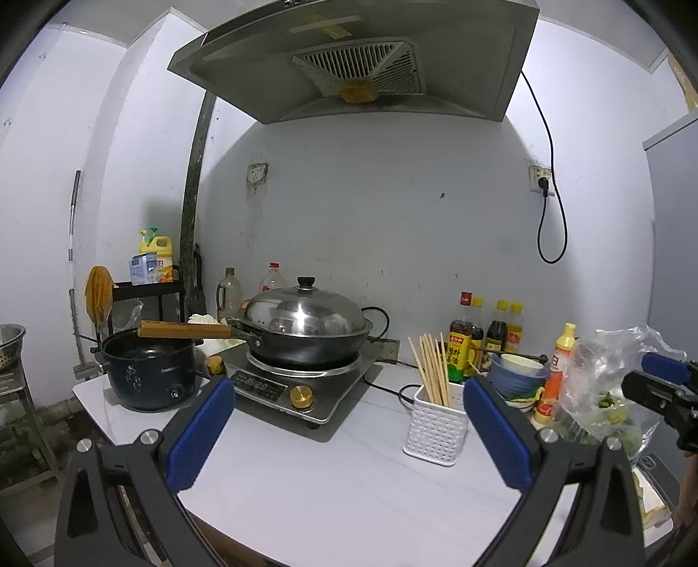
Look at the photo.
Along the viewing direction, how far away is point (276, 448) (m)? Roughly 0.398 m.
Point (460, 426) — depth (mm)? Estimated at 353 mm.
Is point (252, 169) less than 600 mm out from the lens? nope
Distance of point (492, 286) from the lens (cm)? 74.7 cm or so.
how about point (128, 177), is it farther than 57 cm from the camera yep
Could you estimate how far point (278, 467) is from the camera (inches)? About 13.8 in.
